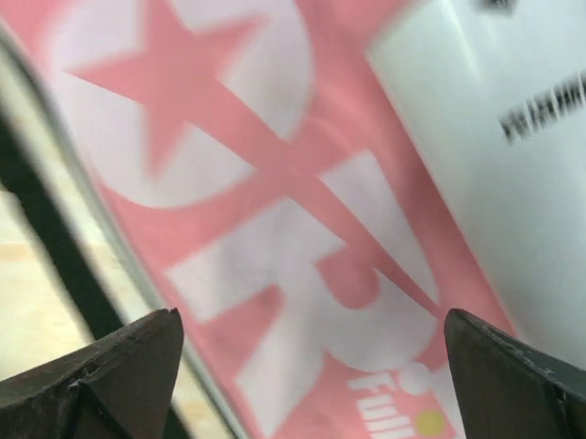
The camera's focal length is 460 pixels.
Tell me how much farther the gripper must advance to line up with the white tube seen at (515, 81).
a. 3.2 inches b. 0.7 inches c. 1.5 inches d. 6.8 inches
=> b.
What about the pink cover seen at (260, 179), within 4 inches of the jaw tips?
a. No b. Yes
=> b.
Lateral offset, tool tip to the white tube seen at (515, 81)?
a. 1.9 inches left b. 1.9 inches right
=> b.
